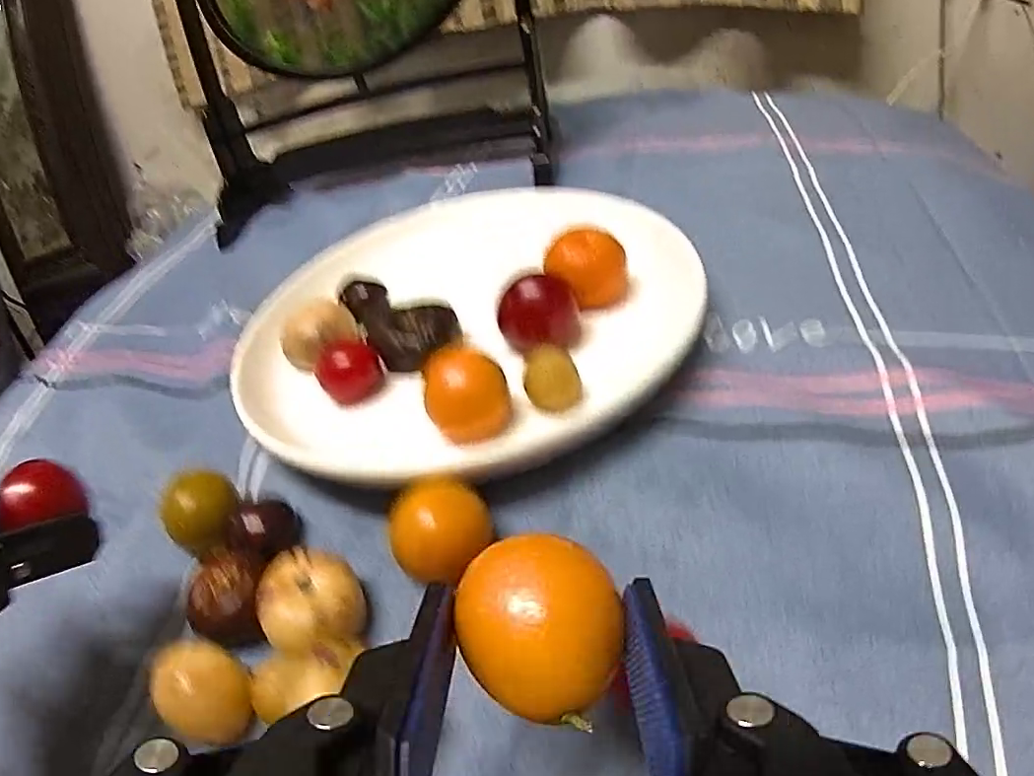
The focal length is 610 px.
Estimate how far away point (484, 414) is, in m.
0.249
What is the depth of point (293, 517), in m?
0.243
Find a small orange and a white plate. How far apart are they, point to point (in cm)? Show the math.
Small orange: pixel (537, 612), depth ≈ 10.5 cm
White plate: pixel (454, 252), depth ≈ 38.9 cm
Difference across the image ≈ 16.8 cm
Depth difference = 38.9 − 10.5 = 28.4 cm
Distance = √(difference across the image² + depth difference²) = √(16.8² + 28.4²) = 33.0 cm
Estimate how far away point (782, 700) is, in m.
0.167
